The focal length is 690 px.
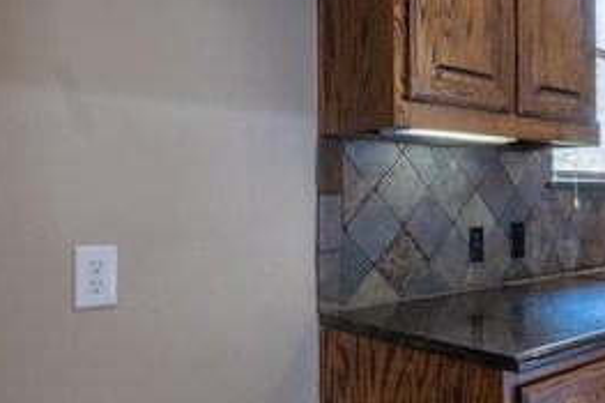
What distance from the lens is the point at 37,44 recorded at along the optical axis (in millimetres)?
1400

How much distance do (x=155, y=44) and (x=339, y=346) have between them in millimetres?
823

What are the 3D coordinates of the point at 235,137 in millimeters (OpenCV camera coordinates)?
(-141, -149, 1636)

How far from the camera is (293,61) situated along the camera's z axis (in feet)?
5.66

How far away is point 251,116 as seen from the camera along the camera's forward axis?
5.45 feet

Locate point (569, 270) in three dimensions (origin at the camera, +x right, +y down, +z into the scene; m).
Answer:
(0.99, 0.26, 2.40)

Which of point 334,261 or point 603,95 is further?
point 603,95

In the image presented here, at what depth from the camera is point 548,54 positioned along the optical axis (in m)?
1.87

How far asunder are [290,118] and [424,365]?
0.68 m

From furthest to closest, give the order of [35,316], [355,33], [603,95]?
1. [603,95]
2. [355,33]
3. [35,316]

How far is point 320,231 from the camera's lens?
1.76m

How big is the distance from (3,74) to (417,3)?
2.81 feet

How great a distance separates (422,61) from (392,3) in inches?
5.7

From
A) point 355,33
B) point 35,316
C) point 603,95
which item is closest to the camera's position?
point 35,316

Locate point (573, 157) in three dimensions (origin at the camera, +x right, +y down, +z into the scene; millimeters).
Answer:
(1063, -171, 2539)

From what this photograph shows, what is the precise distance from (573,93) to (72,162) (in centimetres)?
136

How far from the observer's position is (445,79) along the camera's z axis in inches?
63.9

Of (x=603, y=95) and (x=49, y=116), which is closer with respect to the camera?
(x=49, y=116)

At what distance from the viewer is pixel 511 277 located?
7.22 ft

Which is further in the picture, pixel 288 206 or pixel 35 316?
pixel 288 206

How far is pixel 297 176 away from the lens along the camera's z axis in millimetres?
1730

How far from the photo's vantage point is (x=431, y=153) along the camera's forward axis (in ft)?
6.46

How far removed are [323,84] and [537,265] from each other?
1.07 meters
